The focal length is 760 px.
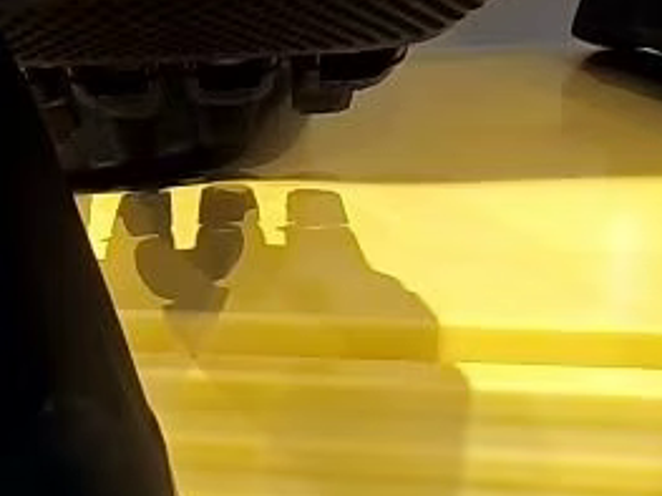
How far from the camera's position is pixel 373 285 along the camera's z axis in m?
0.139

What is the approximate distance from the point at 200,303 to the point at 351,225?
52mm

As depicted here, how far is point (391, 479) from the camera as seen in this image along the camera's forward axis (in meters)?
0.122

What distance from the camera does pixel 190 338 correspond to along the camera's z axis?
0.123m

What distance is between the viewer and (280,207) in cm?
18.2

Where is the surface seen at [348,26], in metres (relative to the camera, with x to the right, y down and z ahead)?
(0.001, -0.022, 0.081)

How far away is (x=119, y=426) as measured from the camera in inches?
2.83

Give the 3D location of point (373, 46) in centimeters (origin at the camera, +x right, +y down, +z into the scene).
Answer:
(0.4, -2.2, 8.9)

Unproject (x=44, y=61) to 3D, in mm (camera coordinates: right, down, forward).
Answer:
(-31, -21, 81)

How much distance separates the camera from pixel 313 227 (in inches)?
6.62

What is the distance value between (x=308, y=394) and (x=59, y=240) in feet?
0.207

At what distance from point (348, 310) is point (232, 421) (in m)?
0.027

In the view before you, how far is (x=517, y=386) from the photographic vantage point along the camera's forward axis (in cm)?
12.4

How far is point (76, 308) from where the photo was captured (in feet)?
0.222

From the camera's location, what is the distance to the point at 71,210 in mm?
68
